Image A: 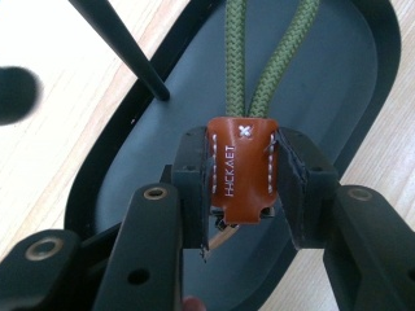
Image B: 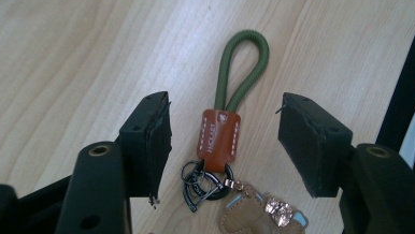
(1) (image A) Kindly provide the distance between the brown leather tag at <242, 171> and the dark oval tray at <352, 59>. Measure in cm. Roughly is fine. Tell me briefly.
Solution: That's roughly 18 centimeters.
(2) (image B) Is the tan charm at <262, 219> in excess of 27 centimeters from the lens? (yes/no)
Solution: no
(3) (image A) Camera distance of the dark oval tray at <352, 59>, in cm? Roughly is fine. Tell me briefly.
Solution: 21 centimeters from the camera.
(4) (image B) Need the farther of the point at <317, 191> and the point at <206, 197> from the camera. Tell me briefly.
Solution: The farther one is the point at <206, 197>.
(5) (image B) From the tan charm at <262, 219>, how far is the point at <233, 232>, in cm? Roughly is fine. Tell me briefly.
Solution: Estimated: 2 centimeters.
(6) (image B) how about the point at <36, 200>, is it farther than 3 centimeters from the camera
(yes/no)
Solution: yes
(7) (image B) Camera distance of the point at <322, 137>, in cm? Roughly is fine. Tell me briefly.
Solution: I'd say 8 centimeters.
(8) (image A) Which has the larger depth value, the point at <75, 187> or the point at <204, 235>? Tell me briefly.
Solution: The point at <75, 187> lies farther out.
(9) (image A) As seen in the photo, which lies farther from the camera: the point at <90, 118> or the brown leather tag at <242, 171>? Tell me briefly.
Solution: Probably the point at <90, 118>.
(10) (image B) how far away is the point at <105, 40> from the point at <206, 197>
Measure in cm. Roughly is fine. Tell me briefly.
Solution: Around 13 centimeters.
